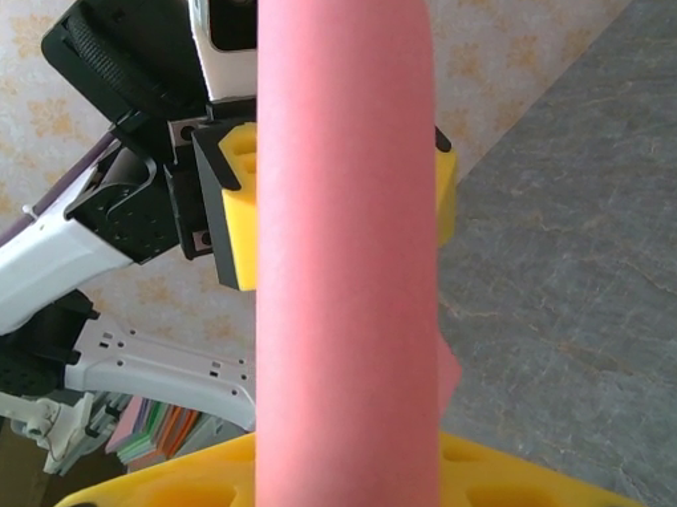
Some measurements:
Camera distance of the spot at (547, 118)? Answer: It's about 69.2 centimeters away.
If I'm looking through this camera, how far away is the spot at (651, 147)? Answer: It's roughly 54.0 centimeters from the lens.
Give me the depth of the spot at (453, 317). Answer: Its depth is about 62.0 centimeters.
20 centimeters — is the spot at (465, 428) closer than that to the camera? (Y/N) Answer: N
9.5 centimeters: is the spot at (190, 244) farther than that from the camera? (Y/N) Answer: Y
